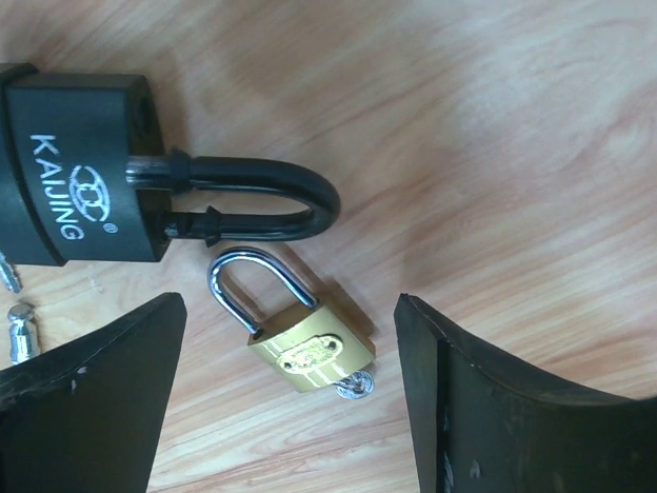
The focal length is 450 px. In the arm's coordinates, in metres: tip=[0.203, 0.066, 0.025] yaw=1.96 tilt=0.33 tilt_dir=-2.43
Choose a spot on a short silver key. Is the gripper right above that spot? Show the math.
Short silver key: at (353, 389)
Going straight down, the gripper lands at: (287, 290)
Offset right in the image ≈ 0.024 m
Offset up in the image ≈ -0.049 m
Image right, in the arm's axes = (cos(yaw), sin(yaw)) = (cos(1.96), sin(1.96)) = (-0.379, 0.925)
Image up, in the arm's axes = (-sin(yaw), cos(yaw)) = (-0.925, -0.379)
Move = offset right * image right + offset up * image up = 0.024 * (-0.379, 0.925) + (-0.049) * (-0.925, -0.379) = (0.036, 0.041) m
Target = tip + move = (0.203, 0.066) + (0.036, 0.041) = (0.239, 0.107) m
Distance to move = sqrt(0.036^2 + 0.041^2) = 0.055 m
Lined up (within 0.02 m)? 0.055 >= 0.02, so no
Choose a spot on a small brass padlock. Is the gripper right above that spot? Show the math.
Small brass padlock: at (311, 349)
Going straight down, the gripper lands at: (287, 290)
Offset right in the image ≈ 0.008 m
Offset up in the image ≈ -0.023 m
Image right, in the arm's axes = (cos(yaw), sin(yaw)) = (cos(1.96), sin(1.96)) = (-0.379, 0.925)
Image up, in the arm's axes = (-sin(yaw), cos(yaw)) = (-0.925, -0.379)
Move = offset right * image right + offset up * image up = 0.008 * (-0.379, 0.925) + (-0.023) * (-0.925, -0.379) = (0.018, 0.016) m
Target = tip + move = (0.203, 0.066) + (0.018, 0.016) = (0.221, 0.082) m
Distance to move = sqrt(0.018^2 + 0.016^2) = 0.024 m
Lined up (within 0.02 m)? 0.024 >= 0.02, so no
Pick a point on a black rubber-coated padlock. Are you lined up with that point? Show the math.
Black rubber-coated padlock: at (64, 179)
Going straight down, the gripper lands at: (287, 290)
Offset right in the image ≈ -0.055 m
Offset up in the image ≈ 0.048 m
Image right, in the arm's axes = (cos(yaw), sin(yaw)) = (cos(1.96), sin(1.96)) = (-0.379, 0.925)
Image up, in the arm's axes = (-sin(yaw), cos(yaw)) = (-0.925, -0.379)
Move = offset right * image right + offset up * image up = -0.055 * (-0.379, 0.925) + 0.048 * (-0.925, -0.379) = (-0.024, -0.069) m
Target = tip + move = (0.203, 0.066) + (-0.024, -0.069) = (0.179, -0.003) m
Distance to move = sqrt((-0.024)^2 + (-0.069)^2) = 0.073 m
Lined up (within 0.02 m)? 0.073 >= 0.02, so no
